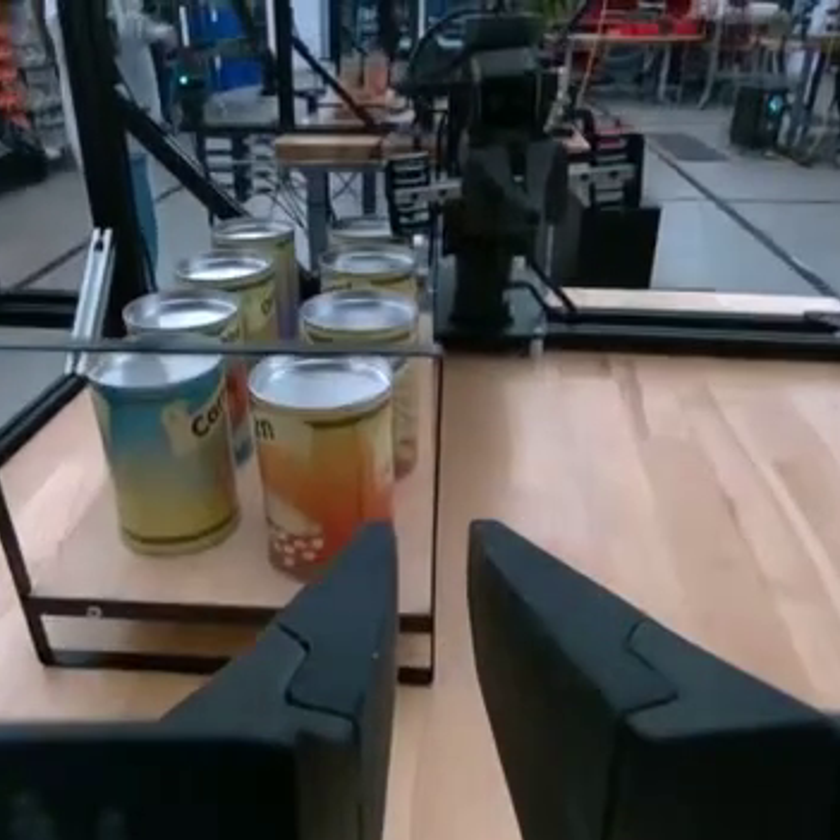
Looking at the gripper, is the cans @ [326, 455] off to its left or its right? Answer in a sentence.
Relative to the gripper, the cans @ [326, 455] is on the left.
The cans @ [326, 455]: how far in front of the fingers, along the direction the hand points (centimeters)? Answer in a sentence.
The fingertips would come level with the cans @ [326, 455] after a forward move of 22.1 cm.
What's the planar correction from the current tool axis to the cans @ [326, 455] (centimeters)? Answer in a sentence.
The sideways and vertical offset from the gripper's axis to the cans @ [326, 455] is 3.1 cm to the left and 7.6 cm down.
